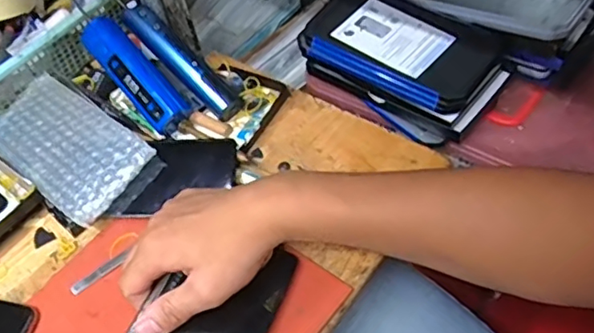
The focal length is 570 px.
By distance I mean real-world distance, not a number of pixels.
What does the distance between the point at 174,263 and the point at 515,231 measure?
0.726ft

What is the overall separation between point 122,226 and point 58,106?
14.4cm

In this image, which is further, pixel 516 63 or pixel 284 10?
pixel 284 10

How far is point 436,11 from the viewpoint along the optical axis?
55.9 cm

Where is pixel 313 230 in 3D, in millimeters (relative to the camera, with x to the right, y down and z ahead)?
(11, 43, 384)

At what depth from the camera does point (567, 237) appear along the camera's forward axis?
0.356 meters

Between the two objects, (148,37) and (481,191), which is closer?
(481,191)

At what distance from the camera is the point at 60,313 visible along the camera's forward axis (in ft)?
1.434

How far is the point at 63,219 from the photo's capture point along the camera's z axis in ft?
1.575

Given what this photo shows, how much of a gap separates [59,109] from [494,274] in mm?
403

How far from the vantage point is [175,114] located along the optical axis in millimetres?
518

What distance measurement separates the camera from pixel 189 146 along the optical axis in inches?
19.77

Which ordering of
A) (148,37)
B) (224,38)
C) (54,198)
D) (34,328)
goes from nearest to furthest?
(34,328) → (54,198) → (148,37) → (224,38)

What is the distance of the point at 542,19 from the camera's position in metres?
0.529

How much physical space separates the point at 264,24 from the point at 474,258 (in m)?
0.482

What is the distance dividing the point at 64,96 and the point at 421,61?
1.113 feet

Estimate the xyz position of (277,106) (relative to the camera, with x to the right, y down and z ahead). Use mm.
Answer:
(-19, -58, 546)

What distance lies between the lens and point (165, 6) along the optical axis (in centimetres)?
54.5

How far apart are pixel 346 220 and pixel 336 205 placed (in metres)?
0.012

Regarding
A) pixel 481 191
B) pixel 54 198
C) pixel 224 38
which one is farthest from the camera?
pixel 224 38

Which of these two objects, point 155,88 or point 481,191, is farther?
point 155,88

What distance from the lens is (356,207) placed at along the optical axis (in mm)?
380

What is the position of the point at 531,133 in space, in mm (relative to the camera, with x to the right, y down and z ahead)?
(214, -31, 539)
